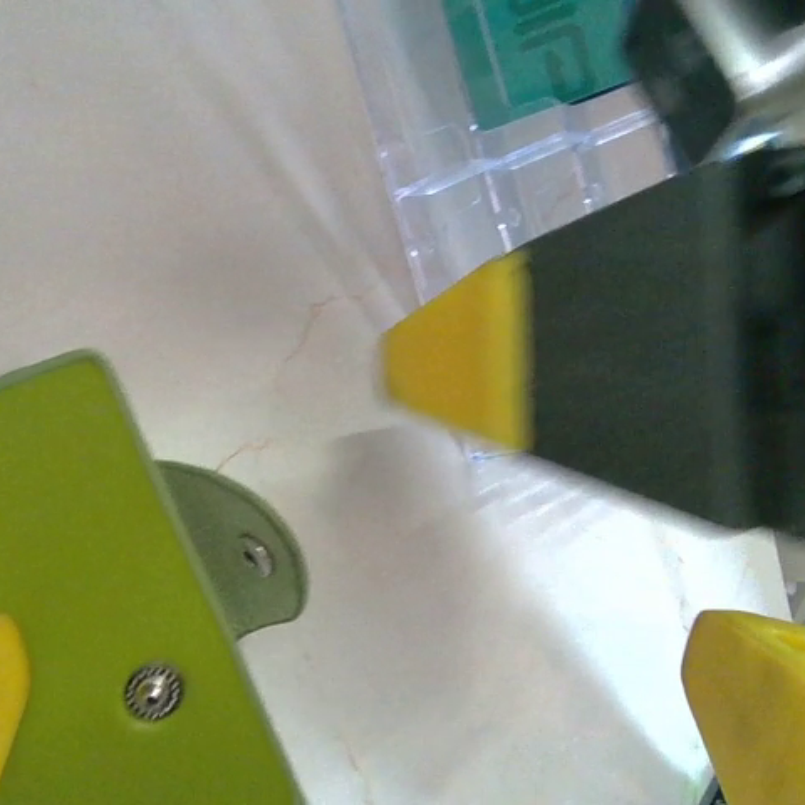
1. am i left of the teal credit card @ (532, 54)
yes
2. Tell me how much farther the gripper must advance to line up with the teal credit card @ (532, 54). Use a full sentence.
The axial distance from the jaws to the teal credit card @ (532, 54) is 7.2 in.
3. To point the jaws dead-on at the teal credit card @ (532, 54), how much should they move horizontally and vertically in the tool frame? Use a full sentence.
The sideways and vertical offset from the gripper's axis to the teal credit card @ (532, 54) is 2.5 in right and 3.2 in up.
